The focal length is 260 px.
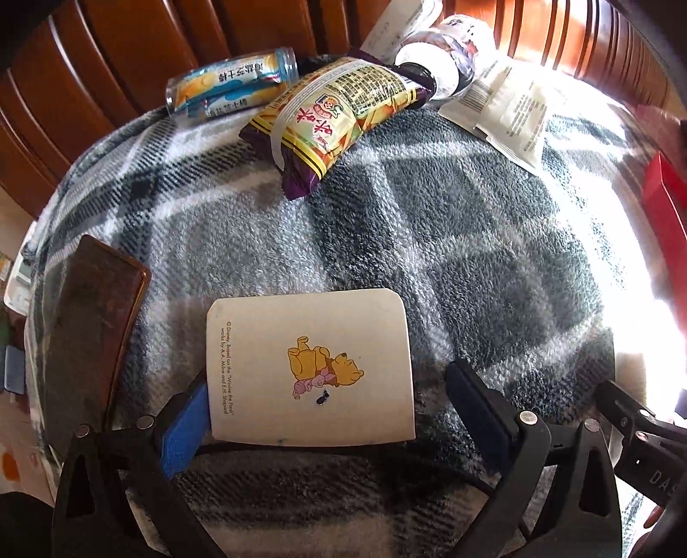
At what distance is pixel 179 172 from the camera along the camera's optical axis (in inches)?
7.32

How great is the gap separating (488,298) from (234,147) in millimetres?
227

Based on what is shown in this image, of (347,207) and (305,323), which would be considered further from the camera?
(347,207)

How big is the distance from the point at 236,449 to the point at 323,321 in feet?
0.32

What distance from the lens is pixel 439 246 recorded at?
0.15 metres

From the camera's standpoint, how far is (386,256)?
15.1cm

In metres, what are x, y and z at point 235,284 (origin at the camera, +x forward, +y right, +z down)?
(0.149, -0.063, -0.004)

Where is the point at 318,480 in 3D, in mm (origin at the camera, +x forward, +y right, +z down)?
(118, -12, 103)

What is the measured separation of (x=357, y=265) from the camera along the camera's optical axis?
0.492 feet

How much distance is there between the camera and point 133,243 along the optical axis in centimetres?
16.5

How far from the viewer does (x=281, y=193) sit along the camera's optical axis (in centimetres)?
16.8

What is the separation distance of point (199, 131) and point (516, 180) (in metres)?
0.30

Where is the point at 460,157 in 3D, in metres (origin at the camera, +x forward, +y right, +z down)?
(0.173, 0.094, -0.105)

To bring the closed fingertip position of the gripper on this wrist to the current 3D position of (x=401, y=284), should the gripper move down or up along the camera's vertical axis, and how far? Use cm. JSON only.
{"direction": "up", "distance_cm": 3.9}

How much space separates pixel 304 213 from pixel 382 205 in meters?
0.05

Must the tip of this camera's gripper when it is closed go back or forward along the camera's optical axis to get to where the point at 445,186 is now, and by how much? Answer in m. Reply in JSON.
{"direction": "forward", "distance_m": 0.033}

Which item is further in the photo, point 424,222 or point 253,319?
point 424,222

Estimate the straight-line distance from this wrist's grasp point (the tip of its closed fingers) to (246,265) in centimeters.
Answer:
7.9

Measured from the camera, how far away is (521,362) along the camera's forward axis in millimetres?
127

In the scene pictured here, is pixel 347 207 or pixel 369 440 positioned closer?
pixel 369 440

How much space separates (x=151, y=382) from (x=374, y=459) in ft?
0.47

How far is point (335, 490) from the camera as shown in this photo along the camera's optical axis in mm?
115

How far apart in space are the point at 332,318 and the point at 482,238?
0.11m

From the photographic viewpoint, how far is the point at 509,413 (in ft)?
0.25

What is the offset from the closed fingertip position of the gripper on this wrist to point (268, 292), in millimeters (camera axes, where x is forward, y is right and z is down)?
(15, -41, -35)
